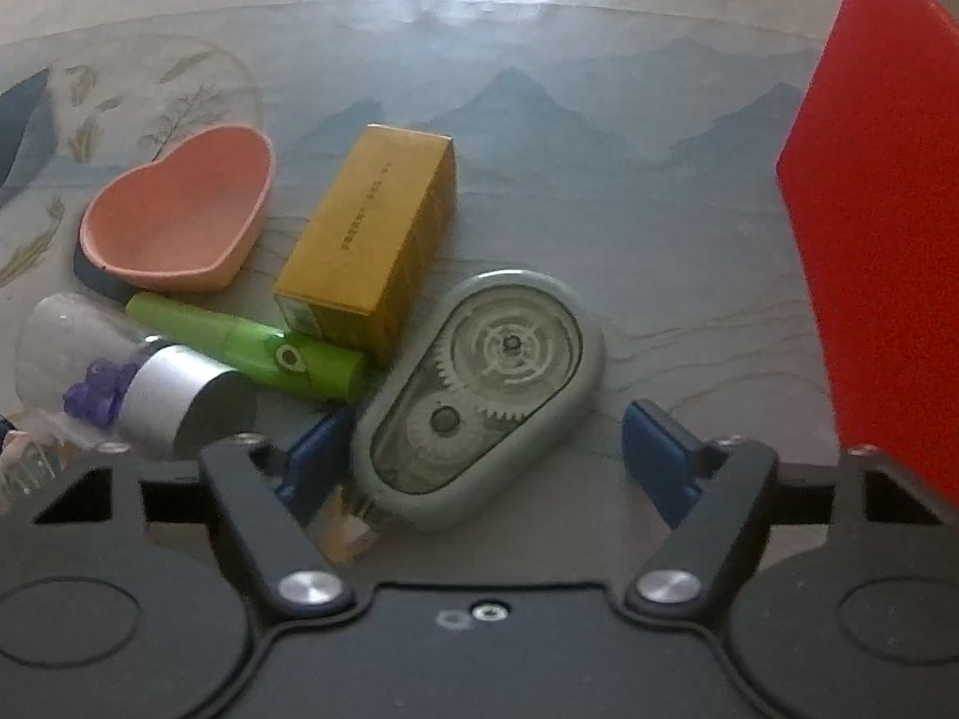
Q1. Quick check: width of the box located at (352, 275)?
A1. about 3.7cm

Q2. What is the Euclidean distance between the green tube located at (298, 363) and the box located at (352, 275)?
A2. about 2.8cm

